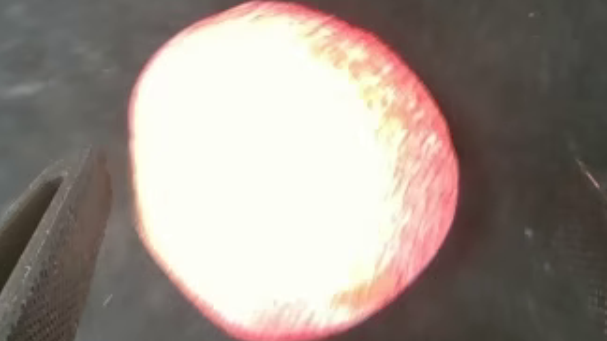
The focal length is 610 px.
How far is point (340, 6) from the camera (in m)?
0.150
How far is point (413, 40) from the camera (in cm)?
15.2
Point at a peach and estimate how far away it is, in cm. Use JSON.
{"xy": [293, 167], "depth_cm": 10.2}
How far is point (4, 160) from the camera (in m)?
0.171
